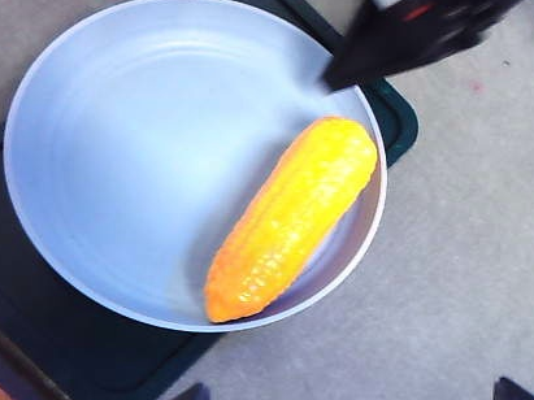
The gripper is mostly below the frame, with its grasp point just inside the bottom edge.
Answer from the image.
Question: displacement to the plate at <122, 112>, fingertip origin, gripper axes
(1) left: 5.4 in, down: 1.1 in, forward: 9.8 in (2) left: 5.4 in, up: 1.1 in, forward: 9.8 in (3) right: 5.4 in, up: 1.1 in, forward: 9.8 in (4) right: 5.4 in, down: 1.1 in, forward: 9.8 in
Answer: 2

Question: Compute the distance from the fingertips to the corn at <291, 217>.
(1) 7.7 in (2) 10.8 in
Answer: 1

